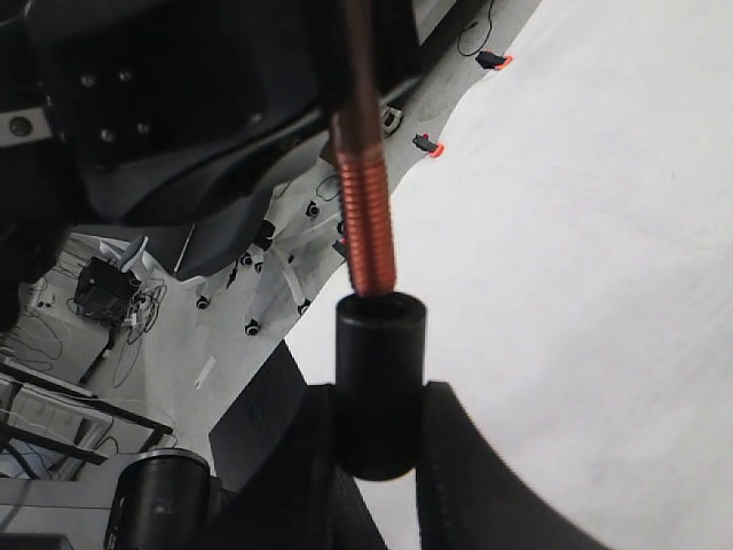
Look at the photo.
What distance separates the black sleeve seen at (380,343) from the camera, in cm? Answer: 10.0 cm.
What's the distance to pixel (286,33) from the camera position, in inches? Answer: 2.9 in.
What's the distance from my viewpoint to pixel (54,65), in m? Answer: 0.090 m.
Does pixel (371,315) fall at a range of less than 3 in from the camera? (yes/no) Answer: No.
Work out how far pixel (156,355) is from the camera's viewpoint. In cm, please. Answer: 338.2 cm.
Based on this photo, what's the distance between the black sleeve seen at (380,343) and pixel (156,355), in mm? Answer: 3573 mm.
